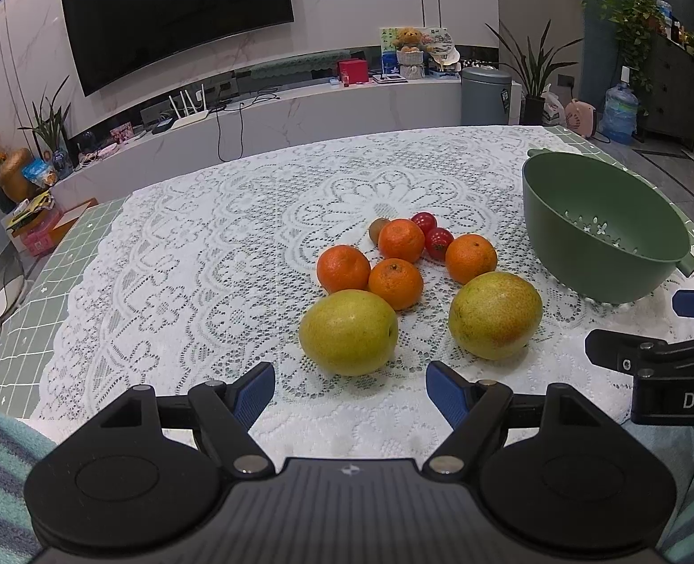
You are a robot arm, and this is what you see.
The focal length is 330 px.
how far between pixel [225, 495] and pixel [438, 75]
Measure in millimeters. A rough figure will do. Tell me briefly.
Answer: Roughly 1921 mm in a straight line.
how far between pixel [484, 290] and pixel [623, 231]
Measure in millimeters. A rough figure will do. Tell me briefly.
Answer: Roughly 264 mm in a straight line.
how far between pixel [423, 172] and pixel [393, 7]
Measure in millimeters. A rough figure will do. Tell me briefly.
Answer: Roughly 1565 mm in a straight line.
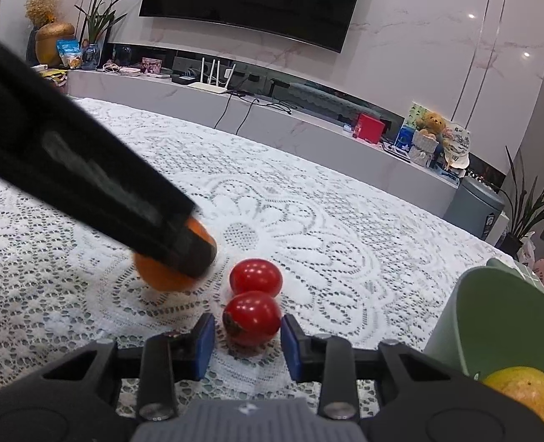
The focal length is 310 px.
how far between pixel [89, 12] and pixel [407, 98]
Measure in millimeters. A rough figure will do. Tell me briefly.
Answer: Roughly 2124 mm in a straight line.
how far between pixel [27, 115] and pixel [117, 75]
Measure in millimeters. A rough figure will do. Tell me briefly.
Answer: Roughly 1905 mm in a straight line.
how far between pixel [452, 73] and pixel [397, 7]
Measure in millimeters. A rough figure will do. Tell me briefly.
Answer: Roughly 458 mm in a straight line.
